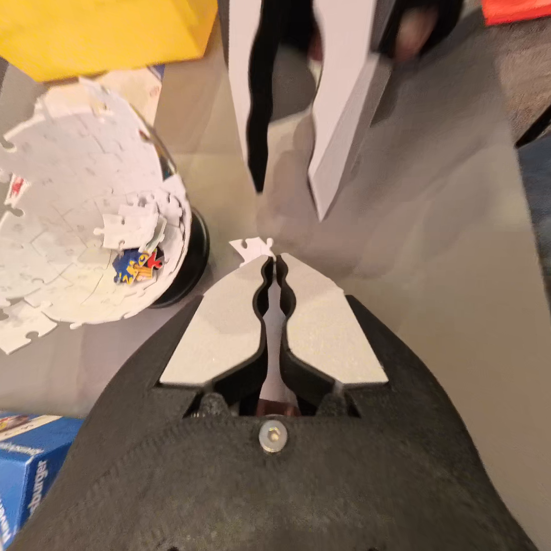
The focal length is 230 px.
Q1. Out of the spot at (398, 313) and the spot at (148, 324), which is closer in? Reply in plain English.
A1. The spot at (398, 313) is nearer the lens.

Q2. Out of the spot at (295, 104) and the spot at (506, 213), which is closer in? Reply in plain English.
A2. The spot at (506, 213) is nearer the lens.

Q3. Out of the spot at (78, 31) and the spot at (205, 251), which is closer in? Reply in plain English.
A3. The spot at (205, 251) is nearer the lens.

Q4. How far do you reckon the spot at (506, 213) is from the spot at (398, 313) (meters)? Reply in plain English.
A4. Close to 0.078 meters.

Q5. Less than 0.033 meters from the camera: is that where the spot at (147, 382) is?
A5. nope

